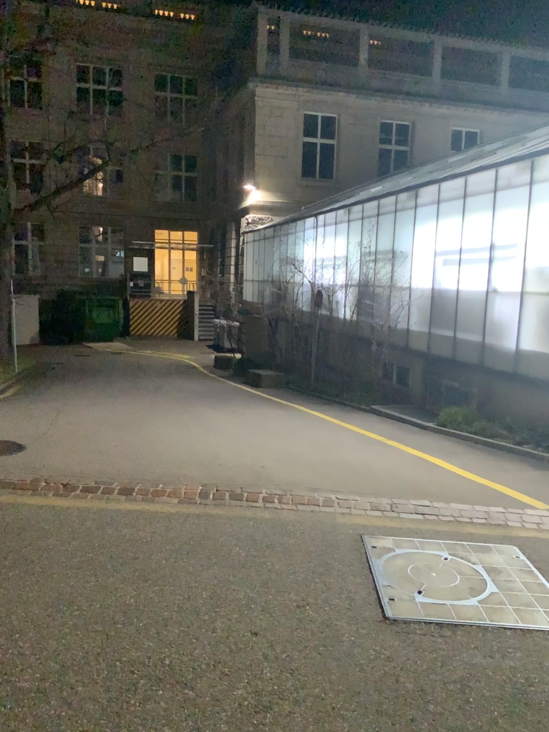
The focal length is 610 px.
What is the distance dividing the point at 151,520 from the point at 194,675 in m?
1.76

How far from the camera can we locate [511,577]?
373cm

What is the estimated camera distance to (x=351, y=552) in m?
4.00

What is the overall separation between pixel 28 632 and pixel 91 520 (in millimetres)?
1366

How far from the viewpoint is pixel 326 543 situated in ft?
13.5

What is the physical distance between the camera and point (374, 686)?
2646 mm

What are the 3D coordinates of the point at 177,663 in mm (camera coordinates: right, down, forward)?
(-431, 1370, 2723)

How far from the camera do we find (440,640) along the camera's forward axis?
3016 millimetres

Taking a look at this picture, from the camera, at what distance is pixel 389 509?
4.77 metres

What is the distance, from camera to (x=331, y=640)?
2971 mm

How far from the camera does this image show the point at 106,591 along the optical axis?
3.30 metres

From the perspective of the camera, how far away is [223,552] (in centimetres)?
390

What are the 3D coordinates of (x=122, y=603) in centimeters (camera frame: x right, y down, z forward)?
(-79, 129, 320)

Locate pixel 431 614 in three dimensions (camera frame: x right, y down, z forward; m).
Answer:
(0.85, 1.37, 3.24)
